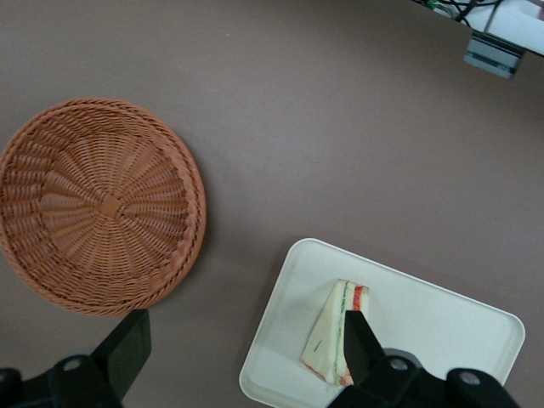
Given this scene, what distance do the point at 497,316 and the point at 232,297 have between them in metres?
0.402

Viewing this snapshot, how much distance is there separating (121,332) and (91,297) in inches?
15.72

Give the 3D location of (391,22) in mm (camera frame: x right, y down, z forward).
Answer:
(168, -266, 469)

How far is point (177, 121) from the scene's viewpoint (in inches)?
18.97

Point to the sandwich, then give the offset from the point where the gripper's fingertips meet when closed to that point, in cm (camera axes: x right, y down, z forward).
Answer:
[331, 336], offset (8.7, 11.4, 26.4)

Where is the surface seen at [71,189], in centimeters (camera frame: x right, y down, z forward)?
(-29.6, -2.8, 47.9)

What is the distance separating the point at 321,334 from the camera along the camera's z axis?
1.489 feet

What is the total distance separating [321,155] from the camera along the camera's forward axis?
1.584 feet

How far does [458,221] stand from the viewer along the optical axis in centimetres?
48.7

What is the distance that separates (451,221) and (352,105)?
22.6 cm

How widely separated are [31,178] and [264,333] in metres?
0.405

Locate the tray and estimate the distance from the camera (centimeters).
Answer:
(424, 323), 49.7 centimeters

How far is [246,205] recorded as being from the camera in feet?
1.604

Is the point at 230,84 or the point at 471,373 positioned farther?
the point at 230,84

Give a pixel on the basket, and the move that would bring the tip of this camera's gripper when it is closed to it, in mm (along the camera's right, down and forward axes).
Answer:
(100, 205), offset (-240, -57, 314)

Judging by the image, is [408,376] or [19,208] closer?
[408,376]

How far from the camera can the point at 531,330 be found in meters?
0.497

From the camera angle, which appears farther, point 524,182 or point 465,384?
point 524,182

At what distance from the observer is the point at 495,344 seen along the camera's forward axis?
1.635 feet

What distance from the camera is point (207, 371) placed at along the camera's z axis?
1.668ft
